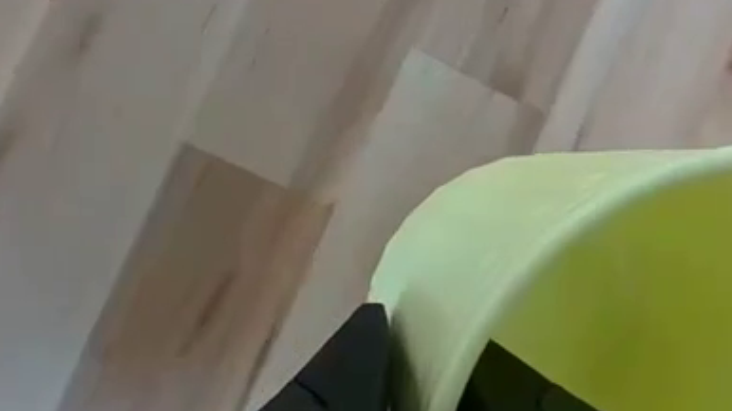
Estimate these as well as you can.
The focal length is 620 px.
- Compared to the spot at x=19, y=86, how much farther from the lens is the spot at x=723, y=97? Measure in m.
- by 0.03 meters
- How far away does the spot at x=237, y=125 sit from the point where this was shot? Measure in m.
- Estimated at 0.16 meters.
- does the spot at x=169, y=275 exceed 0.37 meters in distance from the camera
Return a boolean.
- false
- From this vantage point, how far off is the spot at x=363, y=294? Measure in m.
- Looks like 0.17 meters.
